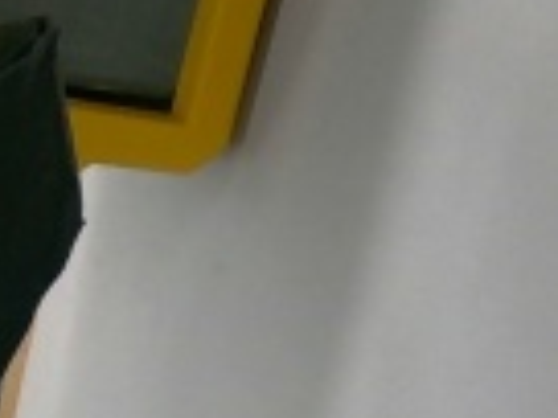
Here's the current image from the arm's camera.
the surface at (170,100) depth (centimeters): 29.4
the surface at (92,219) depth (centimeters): 42.7
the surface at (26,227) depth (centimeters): 9.6
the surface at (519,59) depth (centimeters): 20.1
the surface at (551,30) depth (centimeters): 19.3
